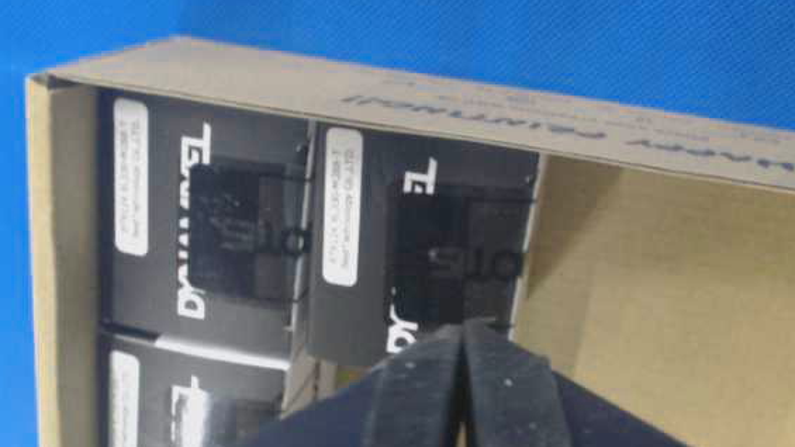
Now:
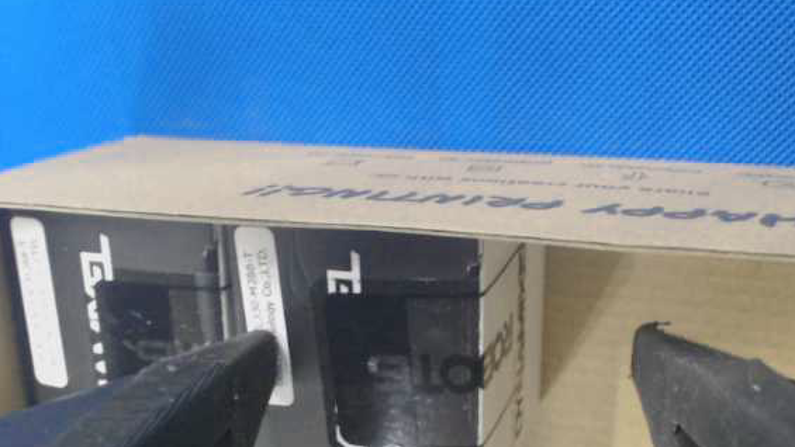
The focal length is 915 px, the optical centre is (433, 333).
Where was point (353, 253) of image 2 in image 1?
[432, 159]
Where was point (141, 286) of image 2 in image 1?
[235, 171]
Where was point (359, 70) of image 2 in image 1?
[406, 3]
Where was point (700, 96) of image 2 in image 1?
[690, 60]
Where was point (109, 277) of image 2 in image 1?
[205, 161]
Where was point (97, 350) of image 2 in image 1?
[183, 225]
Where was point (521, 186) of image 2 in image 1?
[561, 118]
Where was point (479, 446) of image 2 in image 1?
[511, 325]
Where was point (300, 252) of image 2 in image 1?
[383, 154]
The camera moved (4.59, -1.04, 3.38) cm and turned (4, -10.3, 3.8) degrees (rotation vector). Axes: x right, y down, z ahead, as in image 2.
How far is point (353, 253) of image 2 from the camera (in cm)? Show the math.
In image 1: (432, 159)
Lens distortion: small
Corrected for the turn = (432, 159) rotated by (-4, 10.3, -3.8) degrees = (588, 217)
Parallax in x = 588 - 353 = 235 px
Pixels from centre = 588 - 433 = 155 px
Depth = (focal length * move right - pixels from centre * move ahead) / parallax = (915 * 4.59 - 155 * 3.38) / 235 = (4199.85 - 523.9) / 235 = 3675.95 / 235 = 15.6 cm
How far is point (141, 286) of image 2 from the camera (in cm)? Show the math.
In image 1: (235, 171)
Lens distortion: small
Corrected for the turn = (235, 171) rotated by (-4, 10.3, -3.8) degrees = (396, 247)
Parallax in x = 396 - 141 = 255 px
Pixels from centre = 396 - 433 = -37 px
Depth = (focal length * move right - pixels from centre * move ahead) / parallax = (915 * 4.59 - (-37) * 3.38) / 255 = (4199.85 - (-125.06)) / 255 = 4324.91 / 255 = 17.0 cm
